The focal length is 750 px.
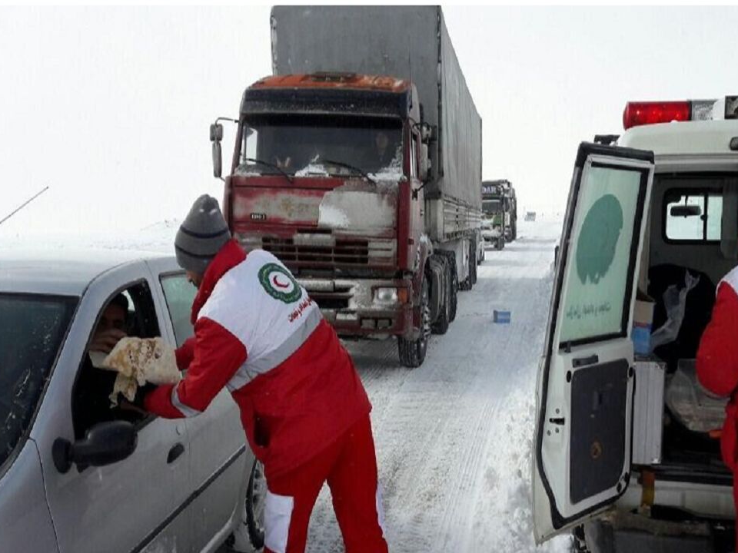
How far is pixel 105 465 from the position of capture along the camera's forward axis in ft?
8.44

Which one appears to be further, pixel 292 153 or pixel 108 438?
pixel 292 153

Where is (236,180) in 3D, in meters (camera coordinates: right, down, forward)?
(-1.46, -1.07, 8.36)

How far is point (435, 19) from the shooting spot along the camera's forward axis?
961 cm

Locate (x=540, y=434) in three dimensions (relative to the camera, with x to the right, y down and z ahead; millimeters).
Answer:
(725, 669, 3135)

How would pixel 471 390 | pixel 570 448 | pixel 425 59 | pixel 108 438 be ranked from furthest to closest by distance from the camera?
pixel 425 59
pixel 471 390
pixel 570 448
pixel 108 438

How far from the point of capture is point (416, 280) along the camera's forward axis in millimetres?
8904

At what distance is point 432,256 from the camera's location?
10.6 metres

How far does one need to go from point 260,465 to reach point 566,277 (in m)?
2.21

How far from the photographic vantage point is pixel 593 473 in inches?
126

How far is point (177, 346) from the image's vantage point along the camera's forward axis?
11.5ft

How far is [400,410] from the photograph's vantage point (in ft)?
24.1

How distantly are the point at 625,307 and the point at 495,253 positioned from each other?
2846cm

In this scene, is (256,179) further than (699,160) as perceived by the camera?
Yes

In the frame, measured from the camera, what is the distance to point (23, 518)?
2.24m

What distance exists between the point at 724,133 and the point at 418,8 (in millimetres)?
6923

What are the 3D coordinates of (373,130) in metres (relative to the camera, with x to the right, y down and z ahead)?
(0.05, -1.65, 8.49)

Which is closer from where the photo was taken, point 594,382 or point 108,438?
point 108,438

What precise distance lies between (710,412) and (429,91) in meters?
7.22

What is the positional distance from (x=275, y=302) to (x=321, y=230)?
5304 mm

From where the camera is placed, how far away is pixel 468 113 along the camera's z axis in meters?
14.5

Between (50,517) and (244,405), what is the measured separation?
958 mm

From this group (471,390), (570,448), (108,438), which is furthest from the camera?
(471,390)
